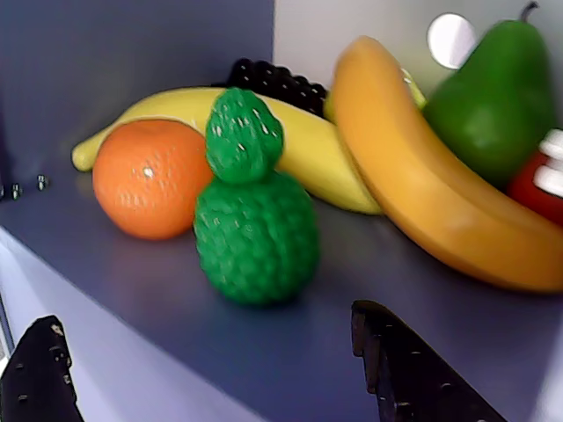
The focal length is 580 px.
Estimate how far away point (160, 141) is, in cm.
22.6
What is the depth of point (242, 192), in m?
0.182
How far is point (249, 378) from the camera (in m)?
0.167
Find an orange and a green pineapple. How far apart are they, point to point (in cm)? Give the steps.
Orange: pixel (149, 176), depth ≈ 22.0 cm
Green pineapple: pixel (252, 212), depth ≈ 17.9 cm
Difference across the image ≈ 4.5 cm
Depth difference = 22.0 - 17.9 = 4.1 cm
Distance = √(difference across the image² + depth difference²) = √(4.5² + 4.1²) = 6.1 cm
